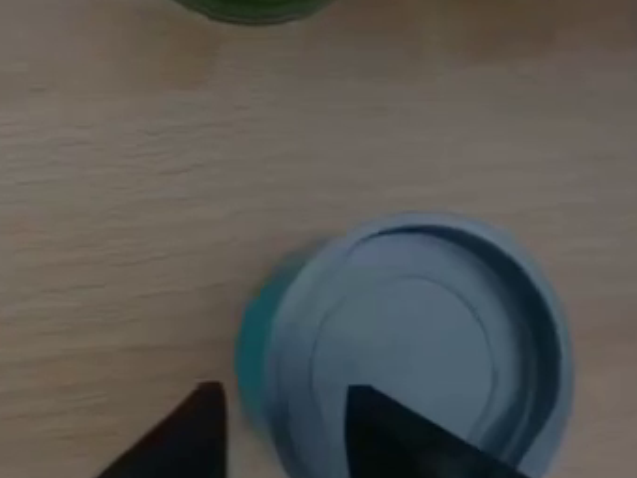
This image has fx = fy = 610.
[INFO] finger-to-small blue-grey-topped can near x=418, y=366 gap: 0.024 metres
